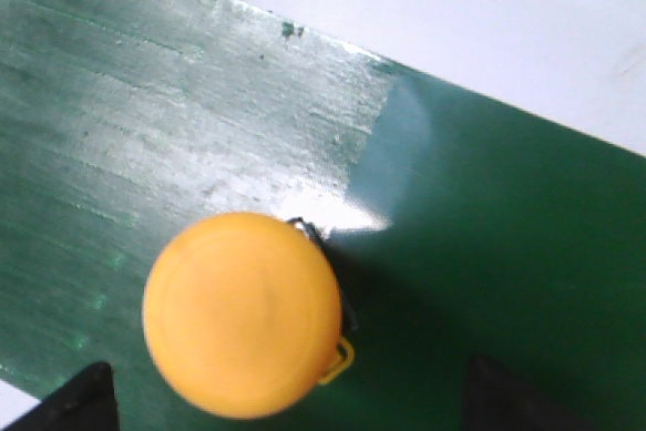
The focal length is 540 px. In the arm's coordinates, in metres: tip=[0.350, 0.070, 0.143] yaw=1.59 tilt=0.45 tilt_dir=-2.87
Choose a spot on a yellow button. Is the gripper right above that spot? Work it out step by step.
Yellow button: pixel (243, 296)
Where the gripper would land: (301, 402)
Offset right in the image ≈ -0.010 m
Offset up in the image ≈ 0.022 m
Image right, in the arm's axes = (cos(yaw), sin(yaw)) = (cos(1.59), sin(1.59)) = (-0.019, 1.000)
Image up, in the arm's axes = (-sin(yaw), cos(yaw)) = (-1.000, -0.019)
Move = offset right · image right + offset up · image up = -0.010 · (-0.019, 1.000) + 0.022 · (-1.000, -0.019) = (-0.022, -0.010) m
Target = tip + move = (0.350, 0.070) + (-0.022, -0.010) = (0.328, 0.060) m
Length of the move = √((-0.022)² + (-0.010)²) = 0.024 m
Lined up (within 0.02 m)? 0.024 ≥ 0.02, so no
